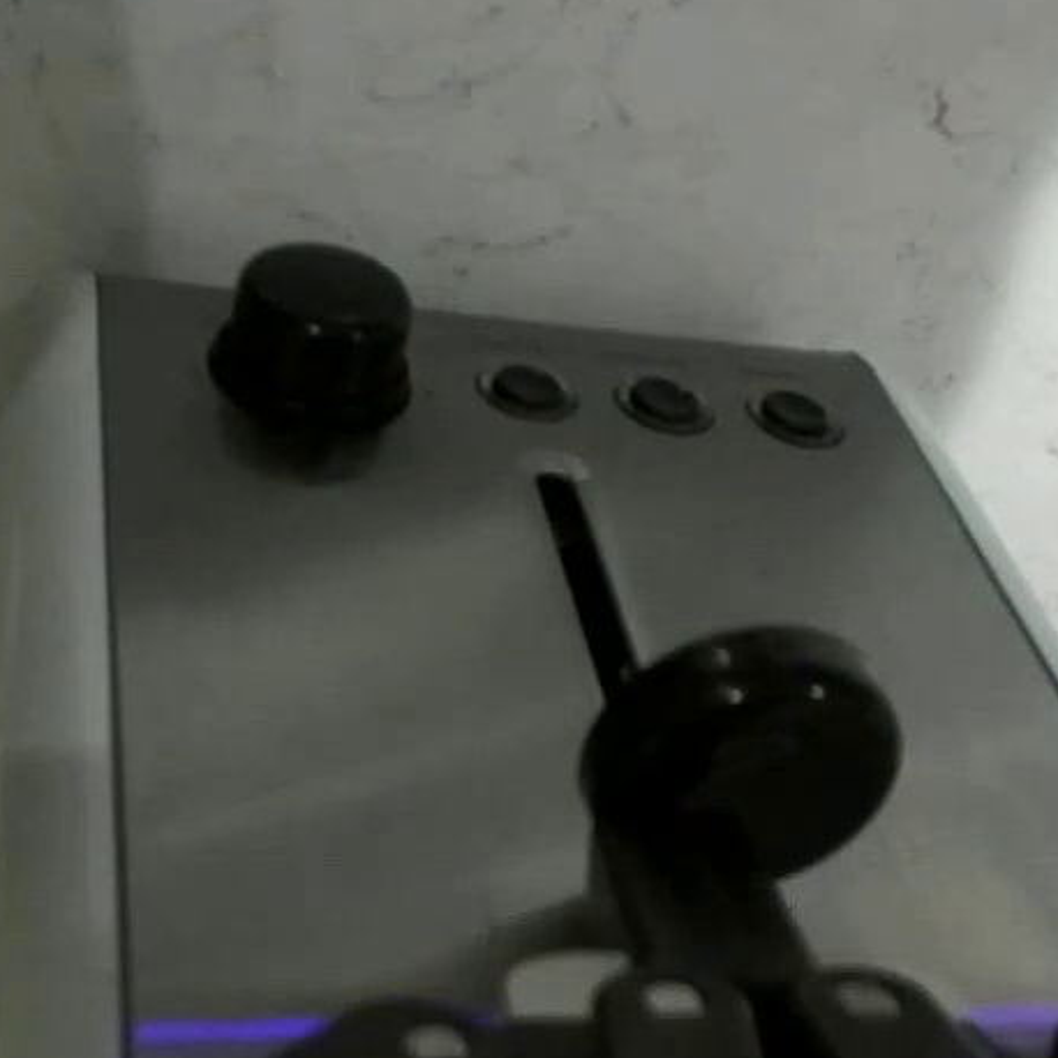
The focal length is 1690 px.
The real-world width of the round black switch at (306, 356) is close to 0.027 metres.
